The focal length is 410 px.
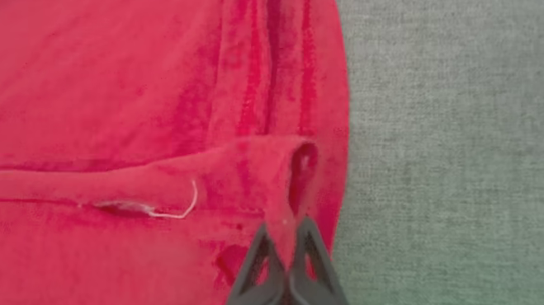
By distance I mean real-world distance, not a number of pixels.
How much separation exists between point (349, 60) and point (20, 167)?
14.1cm

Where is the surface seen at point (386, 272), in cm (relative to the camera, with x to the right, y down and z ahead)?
(3.5, 3.7, 12.3)

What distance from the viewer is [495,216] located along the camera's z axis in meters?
0.121

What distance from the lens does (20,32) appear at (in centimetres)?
20.2

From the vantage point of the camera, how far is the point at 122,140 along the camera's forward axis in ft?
0.517

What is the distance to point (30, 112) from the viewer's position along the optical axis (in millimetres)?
178

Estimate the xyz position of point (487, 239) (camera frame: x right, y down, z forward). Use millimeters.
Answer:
(64, 26, 119)

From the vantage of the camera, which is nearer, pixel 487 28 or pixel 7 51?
pixel 487 28

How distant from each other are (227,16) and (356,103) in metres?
0.059

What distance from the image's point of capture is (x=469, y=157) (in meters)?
0.129

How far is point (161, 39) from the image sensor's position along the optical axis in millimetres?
173

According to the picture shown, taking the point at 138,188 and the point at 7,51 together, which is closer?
the point at 138,188

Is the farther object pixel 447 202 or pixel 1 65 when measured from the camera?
pixel 1 65

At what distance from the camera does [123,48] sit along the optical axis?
17.7 centimetres

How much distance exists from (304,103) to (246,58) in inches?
1.10

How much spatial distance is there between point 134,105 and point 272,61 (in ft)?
0.191

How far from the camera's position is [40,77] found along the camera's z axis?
0.185 m

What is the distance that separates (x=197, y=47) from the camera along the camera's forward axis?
15.9 centimetres

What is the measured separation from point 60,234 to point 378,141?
12.2 cm

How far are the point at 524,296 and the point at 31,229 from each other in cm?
17.1

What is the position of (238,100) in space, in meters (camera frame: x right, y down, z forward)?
(-0.012, -0.018, 0.146)
